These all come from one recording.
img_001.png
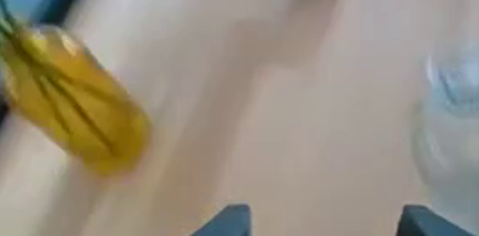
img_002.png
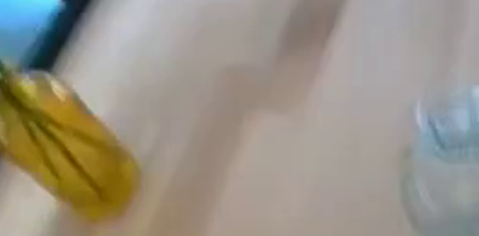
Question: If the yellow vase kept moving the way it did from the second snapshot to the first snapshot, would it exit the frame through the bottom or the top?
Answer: The top

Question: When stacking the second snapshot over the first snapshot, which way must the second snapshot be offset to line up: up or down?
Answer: Up

